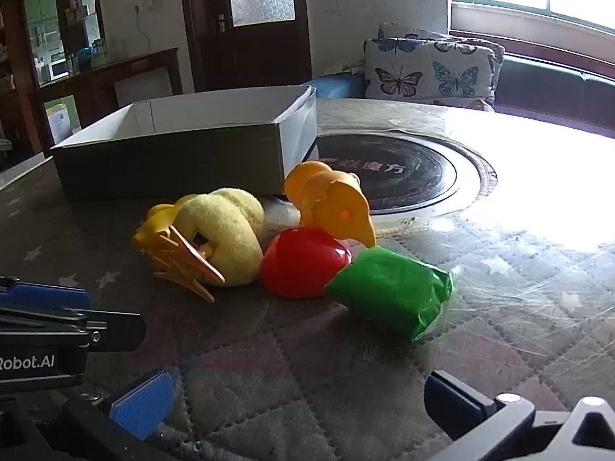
Does the orange toy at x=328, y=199 fall short of being as far from the camera as the round dark inset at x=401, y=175?
a) no b) yes
b
To slide the yellow chick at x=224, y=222 until it touches the orange toy, which way, left or right, must the yellow chick be pushed as seen in the image?
a) left b) right
b
Which way should the wrist camera pan, left or right, to bring the round dark inset to the middle of the image?
a) right b) left
a
Which direction would be a mistaken instruction for sliding from the yellow chick over to the round dark inset in this image, right or left?
a) left b) right
a
Suppose a person claims the round dark inset is farther from the lens than the yellow chick. Is that person right or wrong?
a) right b) wrong
a
Suppose a sheet of paper hides the photo's left half. Would most of the box at x=171, y=147 be hidden?
a) no b) yes
b
